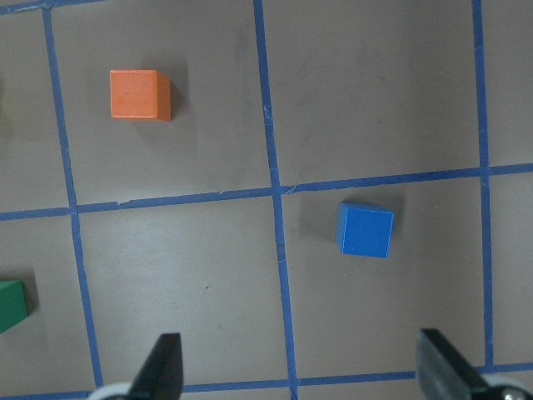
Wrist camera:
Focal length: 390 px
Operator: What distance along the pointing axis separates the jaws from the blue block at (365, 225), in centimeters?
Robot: Around 23.9 cm
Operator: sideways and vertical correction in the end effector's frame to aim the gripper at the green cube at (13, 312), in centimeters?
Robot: Left 31.7 cm; down 10.9 cm
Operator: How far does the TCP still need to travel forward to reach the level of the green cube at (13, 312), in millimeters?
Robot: Around 289 mm
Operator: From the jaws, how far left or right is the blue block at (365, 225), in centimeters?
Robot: Right 8.7 cm
